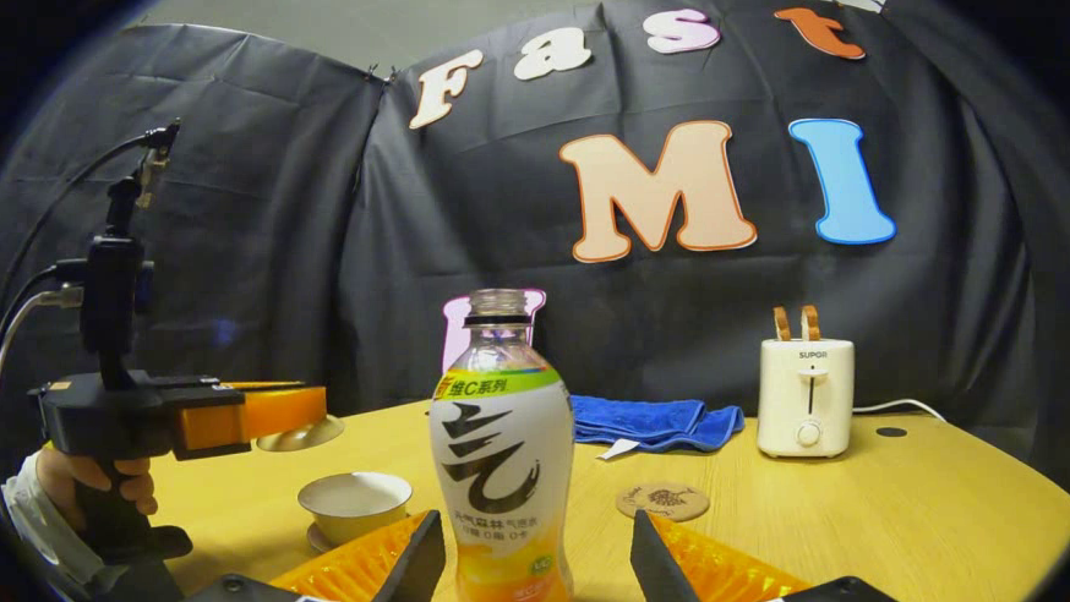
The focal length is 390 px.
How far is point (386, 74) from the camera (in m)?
1.08
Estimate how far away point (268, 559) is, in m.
0.22
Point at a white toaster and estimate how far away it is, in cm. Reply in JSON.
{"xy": [806, 395], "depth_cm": 40.3}
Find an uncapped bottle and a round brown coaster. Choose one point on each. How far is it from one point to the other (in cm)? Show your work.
Uncapped bottle: at (502, 475), depth ≈ 14.1 cm
Round brown coaster: at (662, 501), depth ≈ 36.1 cm
Offset in the image plane ≈ 17.8 cm
Depth offset = 36.1 - 14.1 = 22.0 cm
Distance = √(offset in the image plane² + depth offset²) = √(17.8² + 22.0²) = 28.3 cm
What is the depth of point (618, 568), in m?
0.25
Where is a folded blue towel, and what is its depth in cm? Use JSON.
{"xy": [654, 420], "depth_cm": 61.8}
